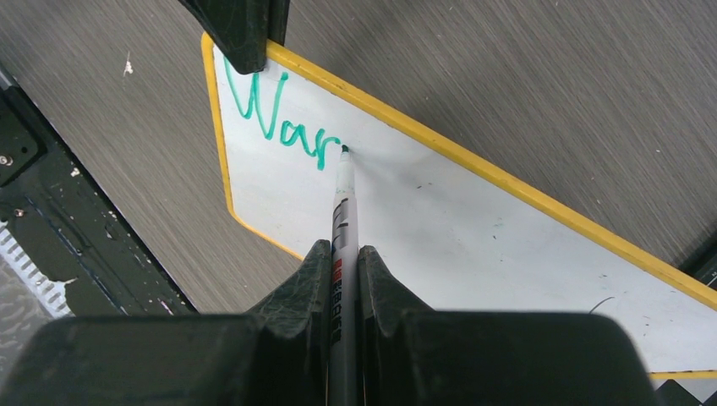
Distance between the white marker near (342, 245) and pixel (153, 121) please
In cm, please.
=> 30.2 cm
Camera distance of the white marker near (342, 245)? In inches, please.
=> 5.3 in
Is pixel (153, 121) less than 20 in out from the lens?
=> yes
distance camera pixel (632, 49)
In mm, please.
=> 307 mm
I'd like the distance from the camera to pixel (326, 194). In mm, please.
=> 216 mm
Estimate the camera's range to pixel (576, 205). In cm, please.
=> 32.6 cm
